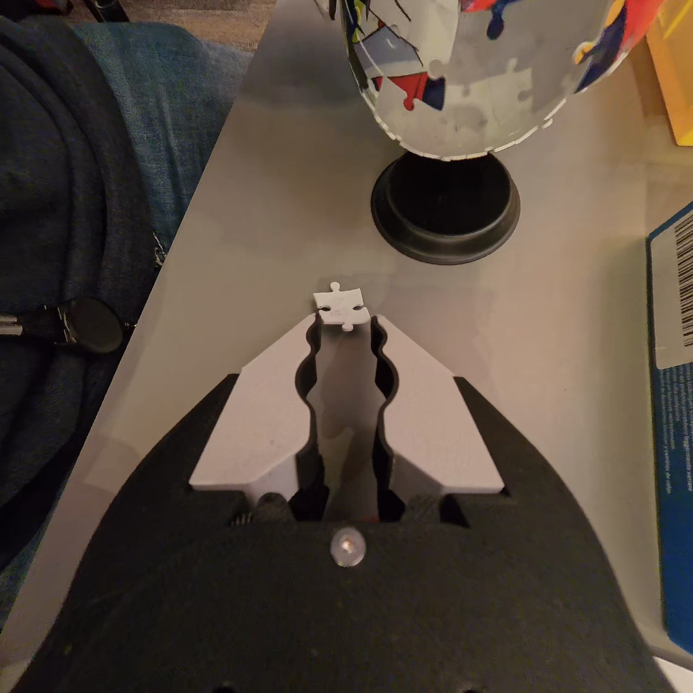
**Question:** How far does the ball at 487,75 sit from the spot at 683,349?
A) 29 centimetres
B) 58 centimetres
C) 14 centimetres
D) 7 centimetres
**Answer:** C

**Question:** For this image, is the camera closer to the spot at 683,349 or not, when compared with the ball at 487,75?
A) Yes
B) No
**Answer:** B

**Question:** I want the one farther from the camera, the spot at 235,626 or the spot at 538,8.
A) the spot at 538,8
B) the spot at 235,626
**Answer:** A

**Question:** Which is further into the scene, the spot at 21,557 or the spot at 242,497?
A) the spot at 242,497
B) the spot at 21,557
**Answer:** B

